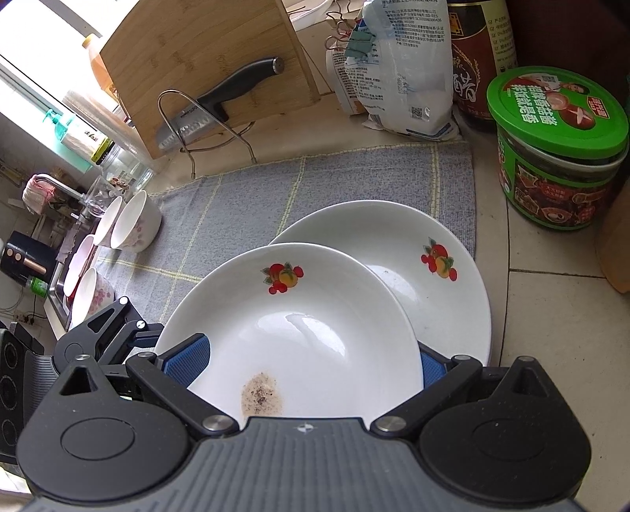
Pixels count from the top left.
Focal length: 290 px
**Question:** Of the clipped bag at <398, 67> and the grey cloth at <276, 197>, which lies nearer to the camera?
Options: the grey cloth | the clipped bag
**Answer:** the clipped bag

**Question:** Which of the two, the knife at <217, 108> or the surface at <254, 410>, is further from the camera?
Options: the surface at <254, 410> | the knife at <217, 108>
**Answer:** the knife at <217, 108>

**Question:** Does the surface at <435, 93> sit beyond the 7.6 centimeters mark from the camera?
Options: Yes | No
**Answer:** Yes

